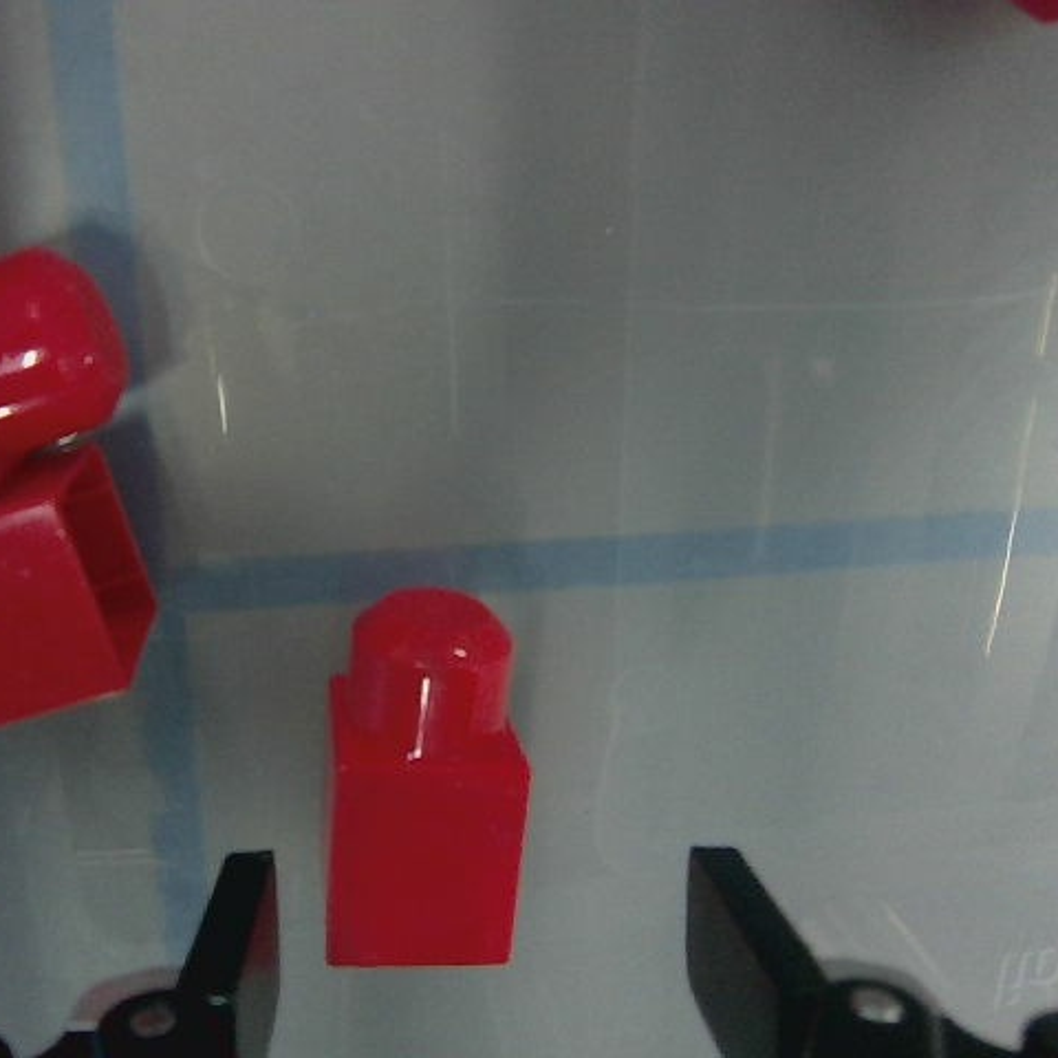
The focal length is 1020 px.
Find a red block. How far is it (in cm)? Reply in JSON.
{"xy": [430, 776], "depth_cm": 15.7}
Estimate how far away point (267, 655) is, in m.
0.190
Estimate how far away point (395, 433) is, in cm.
17.9
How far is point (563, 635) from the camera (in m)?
0.195
